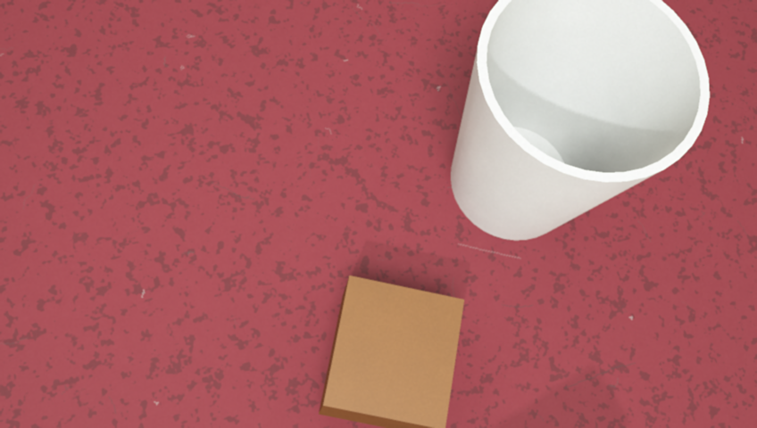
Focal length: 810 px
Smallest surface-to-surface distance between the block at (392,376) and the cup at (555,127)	1.5 inches
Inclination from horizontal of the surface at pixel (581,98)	83 deg
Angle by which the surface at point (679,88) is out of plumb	7 deg
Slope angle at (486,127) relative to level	83 deg
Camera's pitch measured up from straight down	21 deg
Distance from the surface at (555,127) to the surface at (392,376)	5.5 inches
